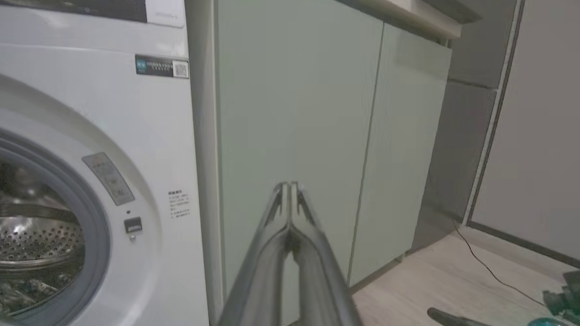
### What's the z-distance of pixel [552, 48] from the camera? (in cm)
105

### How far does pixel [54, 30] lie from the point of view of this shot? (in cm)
25

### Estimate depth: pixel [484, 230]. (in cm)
140

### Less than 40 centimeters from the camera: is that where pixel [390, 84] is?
no

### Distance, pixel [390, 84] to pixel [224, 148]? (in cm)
49

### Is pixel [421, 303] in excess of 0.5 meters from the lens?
yes

